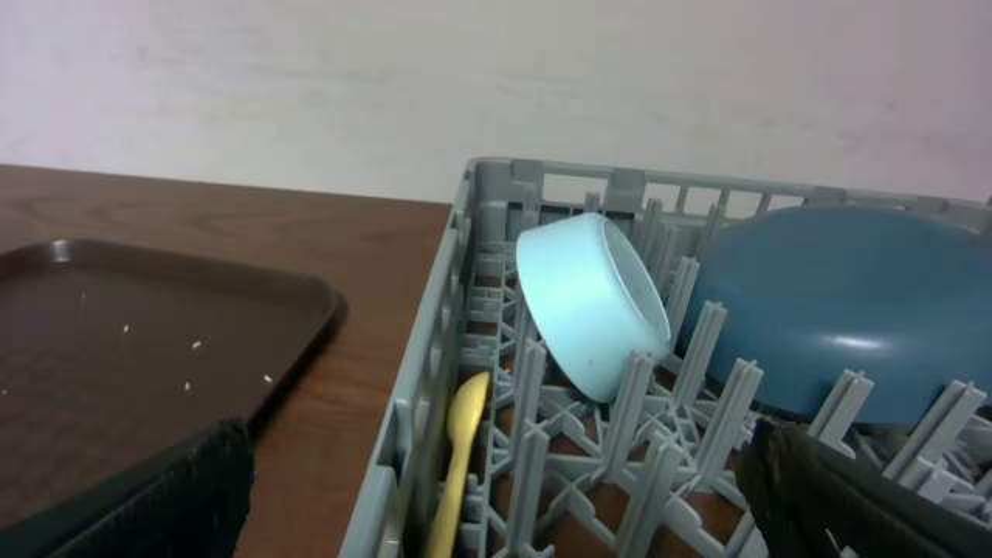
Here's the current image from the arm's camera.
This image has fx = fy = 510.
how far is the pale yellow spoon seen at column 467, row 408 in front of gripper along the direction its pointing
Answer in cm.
15 cm
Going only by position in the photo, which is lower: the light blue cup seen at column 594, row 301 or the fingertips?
The fingertips
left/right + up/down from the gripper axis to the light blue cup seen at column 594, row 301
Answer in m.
Right 0.05 m, down 0.05 m
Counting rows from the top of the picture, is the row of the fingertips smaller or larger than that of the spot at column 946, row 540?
Smaller
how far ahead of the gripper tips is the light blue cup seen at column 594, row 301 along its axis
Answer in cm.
16 cm
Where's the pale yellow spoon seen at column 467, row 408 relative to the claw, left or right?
Left
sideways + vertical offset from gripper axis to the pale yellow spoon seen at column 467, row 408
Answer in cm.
Left 1 cm, down 11 cm
